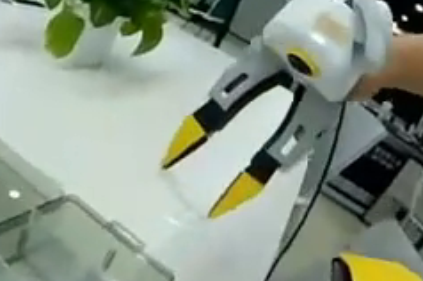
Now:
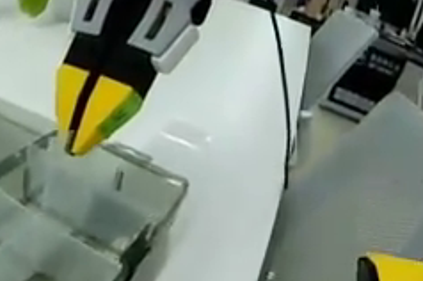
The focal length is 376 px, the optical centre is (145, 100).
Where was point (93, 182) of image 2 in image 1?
[84, 257]
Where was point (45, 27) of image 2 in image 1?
[66, 71]
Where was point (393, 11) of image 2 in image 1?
[405, 108]
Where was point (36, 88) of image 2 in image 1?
[49, 142]
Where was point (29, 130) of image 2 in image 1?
[35, 191]
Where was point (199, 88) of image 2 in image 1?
[203, 166]
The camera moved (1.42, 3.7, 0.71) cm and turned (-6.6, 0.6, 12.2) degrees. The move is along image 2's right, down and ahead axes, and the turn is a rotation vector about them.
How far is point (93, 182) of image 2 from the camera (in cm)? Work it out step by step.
Same point in image 1: (84, 257)
Lens distortion: too large to triangulate
Depth by eye ≈ 31.9 cm
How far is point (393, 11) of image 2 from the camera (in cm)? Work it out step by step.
Same point in image 1: (405, 108)
Lens distortion: too large to triangulate
Depth by eye ≈ 281.4 cm
